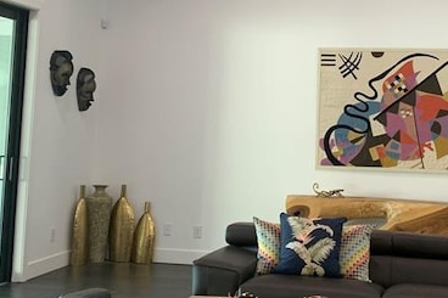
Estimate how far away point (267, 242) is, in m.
4.83
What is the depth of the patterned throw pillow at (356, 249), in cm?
475.8
